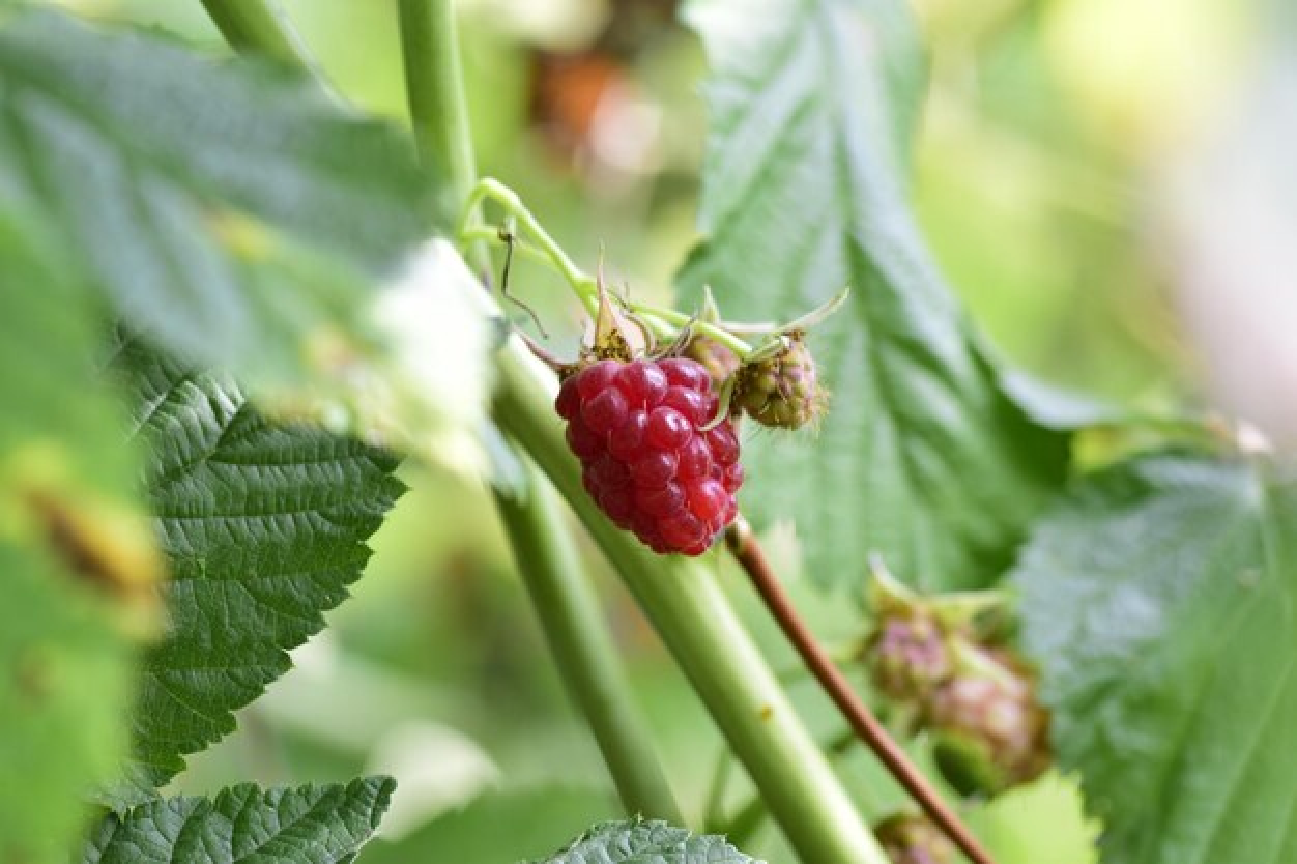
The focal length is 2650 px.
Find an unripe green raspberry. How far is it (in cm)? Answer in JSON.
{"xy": [989, 726], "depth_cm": 31.7}
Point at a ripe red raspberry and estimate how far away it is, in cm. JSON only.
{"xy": [653, 450], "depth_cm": 24.4}
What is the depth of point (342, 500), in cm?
25.0
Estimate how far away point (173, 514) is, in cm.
25.0
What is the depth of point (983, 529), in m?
0.35
